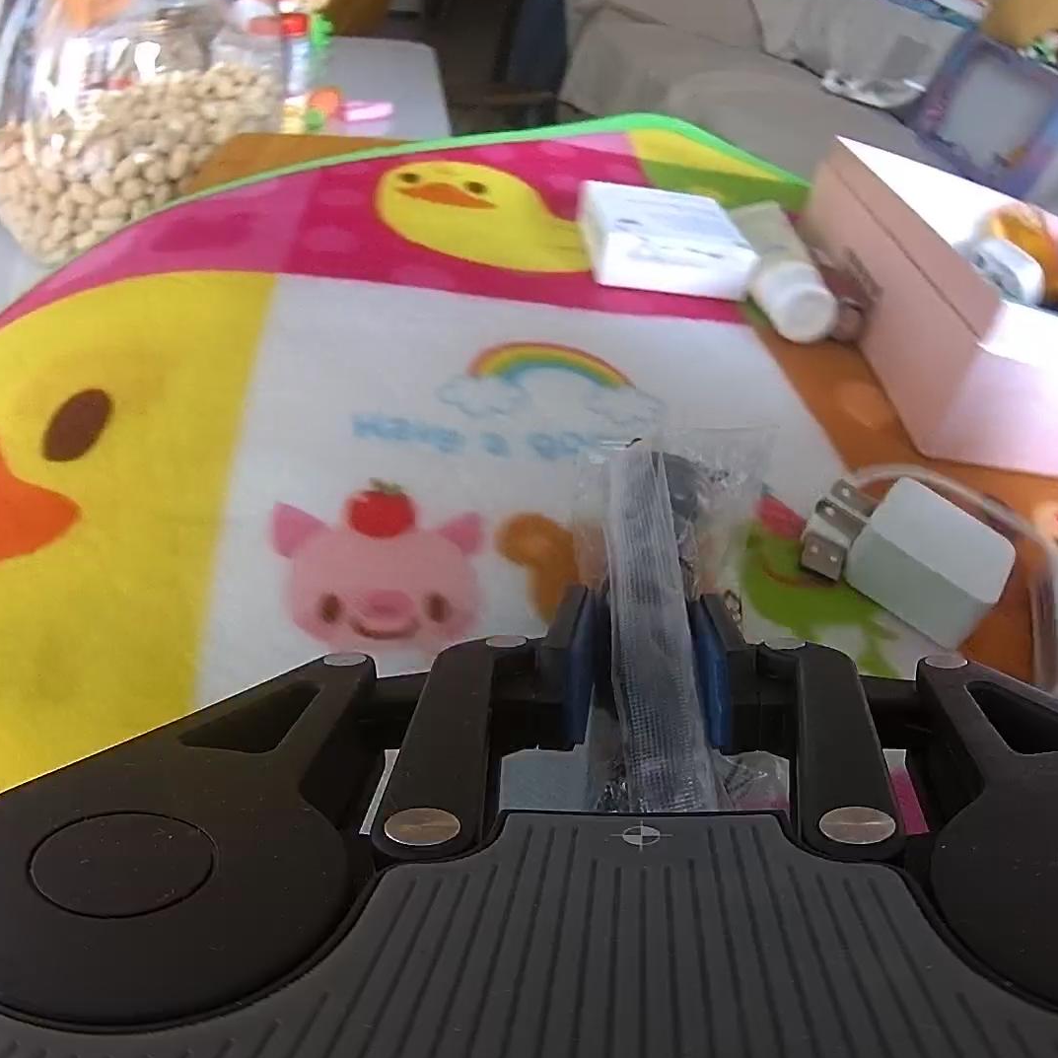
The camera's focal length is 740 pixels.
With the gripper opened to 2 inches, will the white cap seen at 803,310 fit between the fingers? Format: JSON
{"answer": true}
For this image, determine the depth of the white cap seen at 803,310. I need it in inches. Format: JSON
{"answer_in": 11.8}
